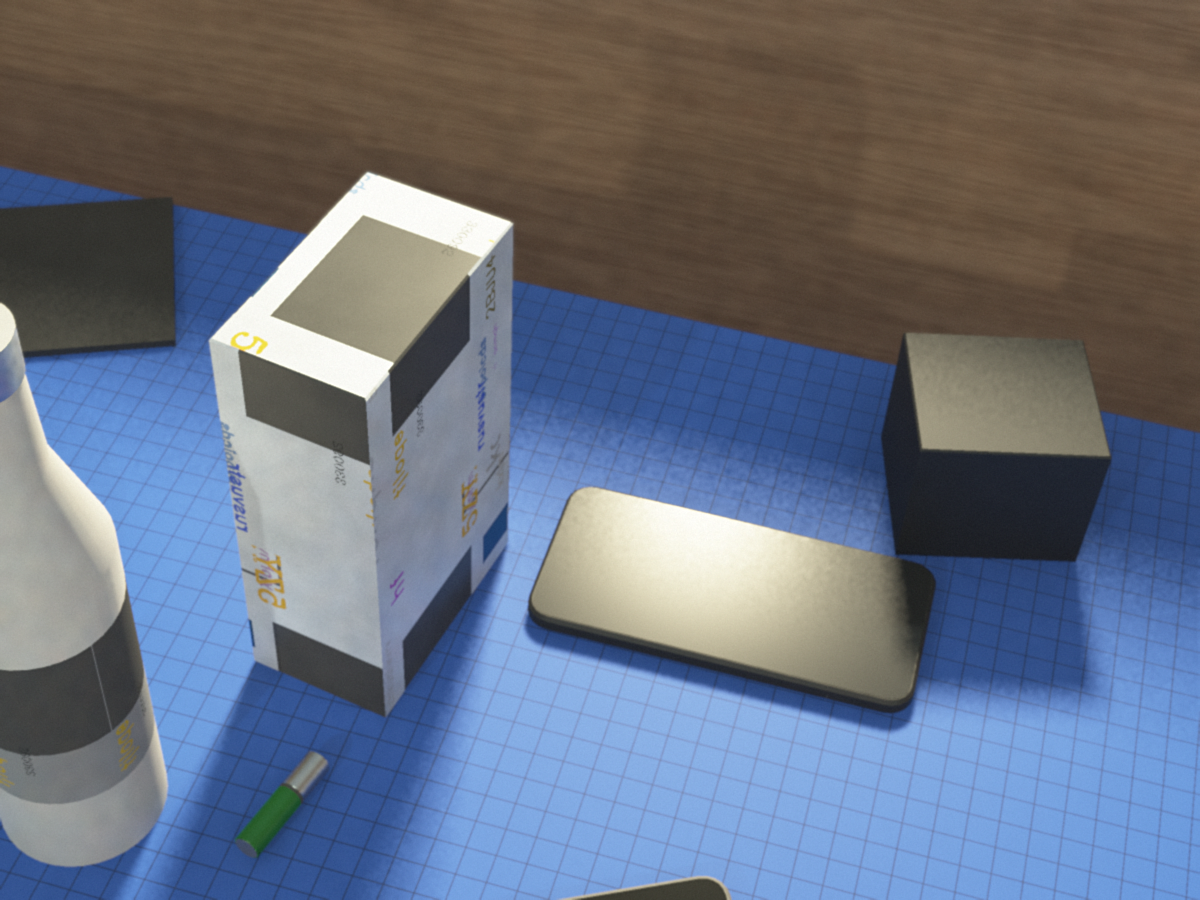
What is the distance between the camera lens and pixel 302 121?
1.112m

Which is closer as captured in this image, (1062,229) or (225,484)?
(225,484)

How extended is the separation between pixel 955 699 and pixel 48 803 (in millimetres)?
342

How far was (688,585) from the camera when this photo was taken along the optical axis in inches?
30.24

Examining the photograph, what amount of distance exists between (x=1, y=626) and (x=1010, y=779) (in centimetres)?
37.3

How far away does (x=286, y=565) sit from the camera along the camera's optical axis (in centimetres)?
68.7

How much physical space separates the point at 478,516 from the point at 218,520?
0.121 meters

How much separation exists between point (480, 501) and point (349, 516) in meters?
0.099

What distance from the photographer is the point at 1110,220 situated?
1006 mm

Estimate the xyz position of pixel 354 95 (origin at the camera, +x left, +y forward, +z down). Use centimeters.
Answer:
(14.0, 108.8, -20.3)

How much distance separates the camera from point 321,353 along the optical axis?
616 millimetres

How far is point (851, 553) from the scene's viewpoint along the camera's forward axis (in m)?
0.784

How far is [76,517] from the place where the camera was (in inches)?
22.84

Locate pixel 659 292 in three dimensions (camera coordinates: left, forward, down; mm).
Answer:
(-35, 1128, -93)

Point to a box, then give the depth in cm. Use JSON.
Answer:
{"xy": [992, 447], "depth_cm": 75.1}

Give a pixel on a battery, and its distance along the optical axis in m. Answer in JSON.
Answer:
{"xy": [282, 804], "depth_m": 0.686}

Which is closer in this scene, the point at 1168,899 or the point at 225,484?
the point at 1168,899

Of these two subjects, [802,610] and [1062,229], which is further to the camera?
[1062,229]

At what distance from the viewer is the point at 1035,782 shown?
72.0 centimetres
